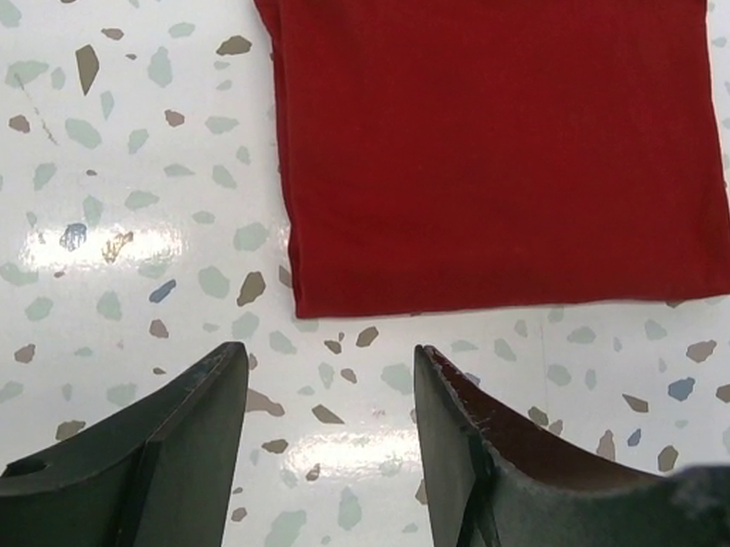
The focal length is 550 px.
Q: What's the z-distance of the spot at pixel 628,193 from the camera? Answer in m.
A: Its depth is about 0.30 metres.
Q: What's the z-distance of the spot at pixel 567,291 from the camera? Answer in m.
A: Its depth is about 0.30 metres.
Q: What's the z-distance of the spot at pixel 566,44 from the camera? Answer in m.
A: Its depth is about 0.30 metres.
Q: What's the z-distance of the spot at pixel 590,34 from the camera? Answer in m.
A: Its depth is about 0.30 metres.
